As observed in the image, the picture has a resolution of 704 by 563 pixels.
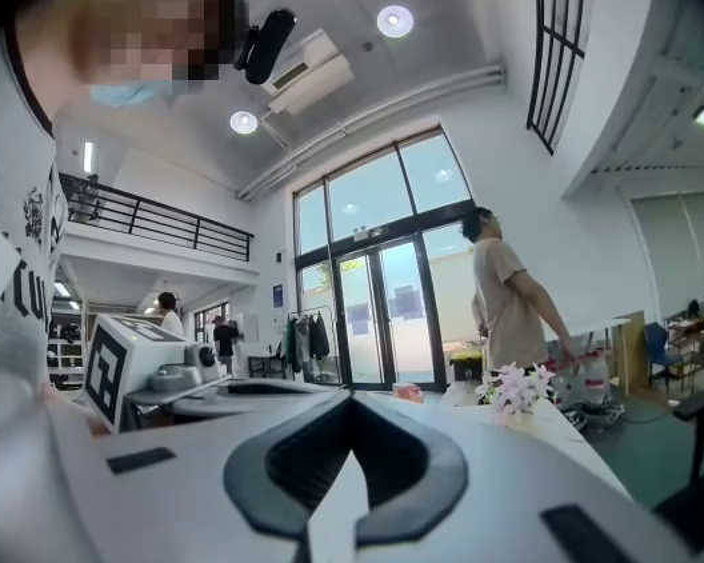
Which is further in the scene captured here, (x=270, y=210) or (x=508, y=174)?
(x=270, y=210)

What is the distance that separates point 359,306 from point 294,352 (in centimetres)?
135.2

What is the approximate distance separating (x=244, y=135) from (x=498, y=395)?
5048 millimetres

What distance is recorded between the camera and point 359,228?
3499mm

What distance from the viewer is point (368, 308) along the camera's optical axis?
323.9cm

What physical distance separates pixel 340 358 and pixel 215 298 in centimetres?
376.8

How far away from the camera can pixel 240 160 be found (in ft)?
13.060

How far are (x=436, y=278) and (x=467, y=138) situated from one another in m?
2.220

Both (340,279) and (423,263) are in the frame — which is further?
(340,279)

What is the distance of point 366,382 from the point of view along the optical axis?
3.075 metres

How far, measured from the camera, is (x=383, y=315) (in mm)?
3107

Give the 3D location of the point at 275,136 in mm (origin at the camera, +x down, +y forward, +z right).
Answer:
(-2817, 3372, -1477)

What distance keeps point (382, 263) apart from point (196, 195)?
13.055 ft

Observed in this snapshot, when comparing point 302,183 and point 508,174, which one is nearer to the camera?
point 508,174

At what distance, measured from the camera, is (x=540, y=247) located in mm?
1889

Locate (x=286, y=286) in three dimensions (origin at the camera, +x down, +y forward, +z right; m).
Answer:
(0.082, 3.781, -1.267)

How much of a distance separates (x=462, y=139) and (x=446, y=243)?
1658 mm

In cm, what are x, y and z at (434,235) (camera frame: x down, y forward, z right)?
(-70.7, 290.1, 123.2)

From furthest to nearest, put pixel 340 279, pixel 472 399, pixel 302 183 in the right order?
pixel 302 183 > pixel 340 279 > pixel 472 399

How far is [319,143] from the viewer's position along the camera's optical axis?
342.7 centimetres

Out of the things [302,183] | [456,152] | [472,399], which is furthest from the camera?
[302,183]

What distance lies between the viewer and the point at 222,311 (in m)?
4.795

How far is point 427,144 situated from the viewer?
3.103 m
